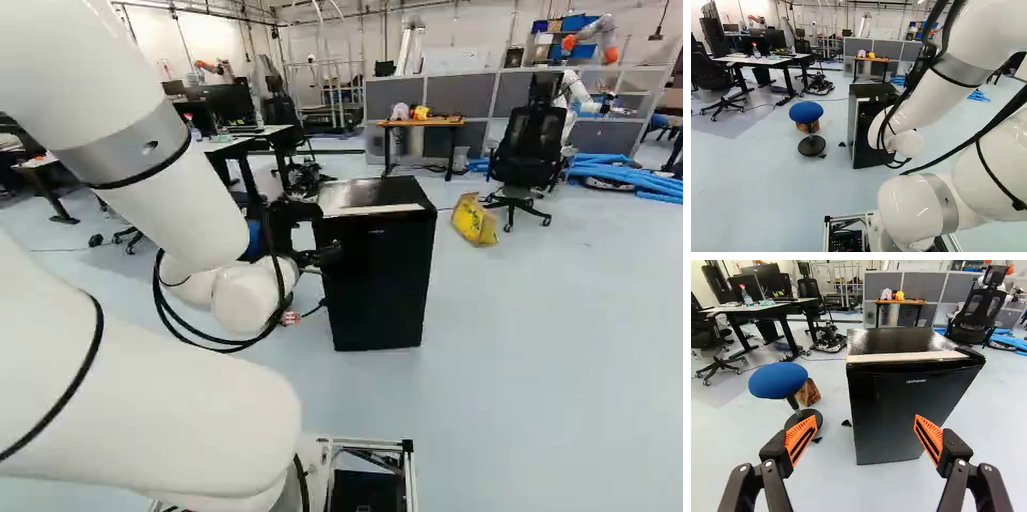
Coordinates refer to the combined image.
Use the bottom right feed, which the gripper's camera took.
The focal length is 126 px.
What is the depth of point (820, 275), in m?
5.31
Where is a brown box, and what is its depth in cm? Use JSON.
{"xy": [808, 393], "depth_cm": 122.1}
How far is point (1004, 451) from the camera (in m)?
0.94
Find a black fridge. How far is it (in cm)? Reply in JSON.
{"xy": [906, 401], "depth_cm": 49.0}
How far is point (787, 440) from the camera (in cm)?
12.5
